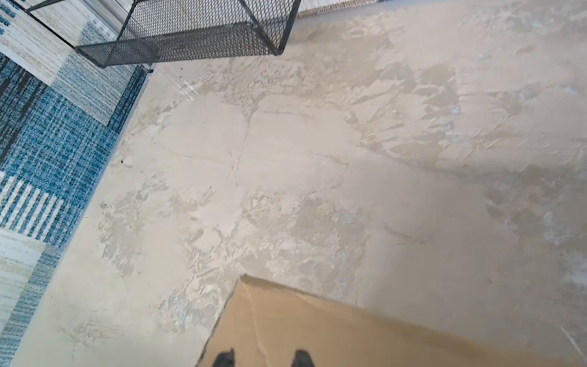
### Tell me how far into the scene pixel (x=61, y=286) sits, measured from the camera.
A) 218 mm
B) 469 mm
B

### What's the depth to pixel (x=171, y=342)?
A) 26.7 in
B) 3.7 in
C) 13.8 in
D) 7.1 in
C

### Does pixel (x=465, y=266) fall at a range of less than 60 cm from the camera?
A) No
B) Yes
B

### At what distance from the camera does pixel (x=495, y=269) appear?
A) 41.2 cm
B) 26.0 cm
B

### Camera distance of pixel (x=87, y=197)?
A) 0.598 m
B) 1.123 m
A

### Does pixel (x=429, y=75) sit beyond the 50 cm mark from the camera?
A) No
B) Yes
A

